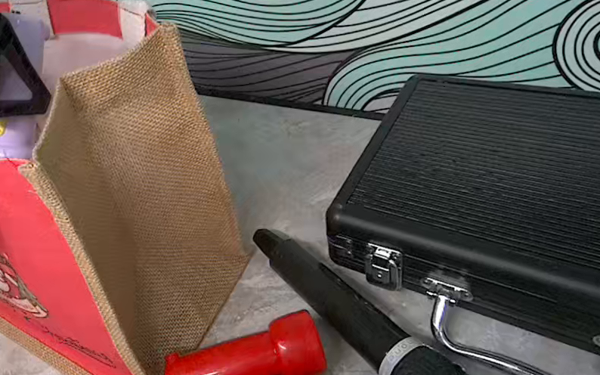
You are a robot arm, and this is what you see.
Relative to the camera, is the point at (280, 110) nearer than the point at (168, 322)? Write 1 for yes and 0 for no. Answer: 0
What's the spatial distance between the point at (221, 193) and the point at (280, 110)? Roughly is fine. Reply in plain English. Answer: Close to 25 cm.
How far is the point at (401, 304) from where the picture was taken? Roughly is fine. Reply in plain English. Answer: The depth is 45 cm.
In this photo, does the point at (419, 299) lie less than 23 cm from the point the shot was taken from? Write 1 for yes and 0 for no. Answer: 0
What depth does the camera see the point at (397, 234) at? Roughly is fine. Reply in plain English. Answer: Around 43 cm.
i need the depth for the point at (538, 191)
Roughly is fine. Reply in plain English. Answer: Roughly 44 cm.
Estimate depth: the point at (221, 193). Roughly is fine. Reply in plain English. Answer: Somewhere near 43 cm.
